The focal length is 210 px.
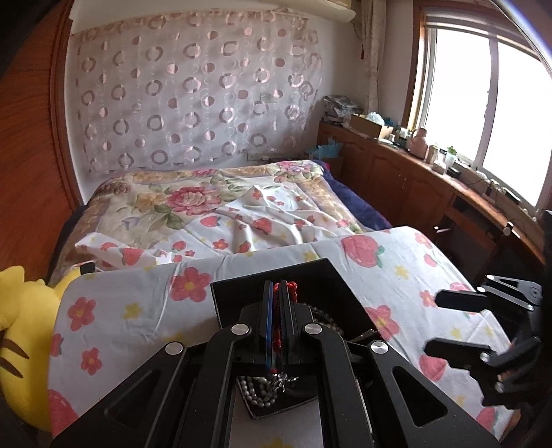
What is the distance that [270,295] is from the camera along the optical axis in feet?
0.35

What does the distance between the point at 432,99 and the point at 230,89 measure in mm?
1795

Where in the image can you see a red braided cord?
(277, 331)

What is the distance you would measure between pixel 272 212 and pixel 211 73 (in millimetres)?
1420

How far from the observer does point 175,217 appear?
2.575 feet

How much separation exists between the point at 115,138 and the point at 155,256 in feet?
5.20

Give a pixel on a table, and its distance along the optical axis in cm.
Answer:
(138, 310), 20.4 cm

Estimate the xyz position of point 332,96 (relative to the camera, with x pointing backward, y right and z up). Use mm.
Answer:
(-1801, 586, 1429)

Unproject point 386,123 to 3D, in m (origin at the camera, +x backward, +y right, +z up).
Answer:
(-1.536, 0.997, 1.001)

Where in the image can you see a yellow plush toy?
(21, 327)

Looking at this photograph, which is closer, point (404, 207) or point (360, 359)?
point (360, 359)

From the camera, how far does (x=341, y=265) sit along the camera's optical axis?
0.30 meters

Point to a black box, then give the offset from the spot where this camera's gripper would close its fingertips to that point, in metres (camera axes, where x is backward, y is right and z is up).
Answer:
(324, 276), offset (-0.093, 0.054, -0.011)

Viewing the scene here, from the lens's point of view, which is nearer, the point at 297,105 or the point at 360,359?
the point at 360,359

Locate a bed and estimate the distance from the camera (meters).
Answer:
[214,206], 0.882 meters

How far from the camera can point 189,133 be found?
1.59m

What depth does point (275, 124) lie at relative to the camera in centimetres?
180.7

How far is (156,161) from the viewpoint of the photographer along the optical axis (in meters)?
1.61

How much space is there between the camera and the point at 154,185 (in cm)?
97.2

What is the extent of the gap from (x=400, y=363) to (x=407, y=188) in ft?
4.95

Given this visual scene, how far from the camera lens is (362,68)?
1530 mm

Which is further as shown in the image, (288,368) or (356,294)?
(356,294)
